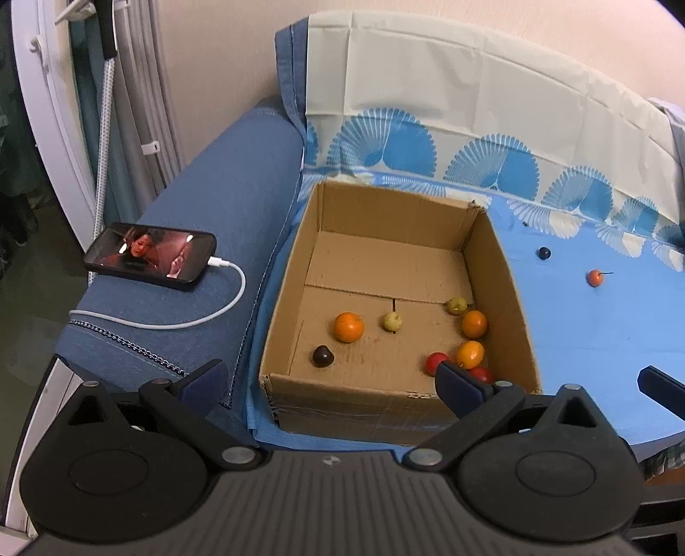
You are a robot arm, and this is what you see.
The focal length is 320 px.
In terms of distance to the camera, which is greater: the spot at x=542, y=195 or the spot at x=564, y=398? The spot at x=542, y=195.
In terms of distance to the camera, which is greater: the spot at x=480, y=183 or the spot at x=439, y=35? The spot at x=480, y=183.
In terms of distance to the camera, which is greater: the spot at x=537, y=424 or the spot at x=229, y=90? The spot at x=229, y=90.
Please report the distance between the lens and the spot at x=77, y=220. About 77.1 centimeters.
